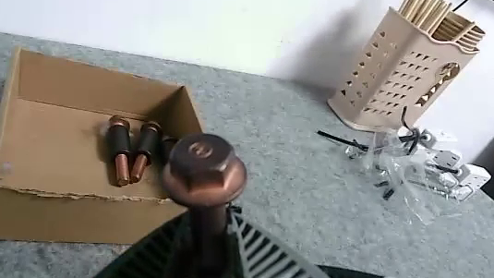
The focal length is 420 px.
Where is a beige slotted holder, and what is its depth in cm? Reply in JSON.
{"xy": [406, 54], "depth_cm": 50.2}
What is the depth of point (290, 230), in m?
0.359
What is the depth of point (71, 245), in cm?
26.5
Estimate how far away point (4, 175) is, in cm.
28.3
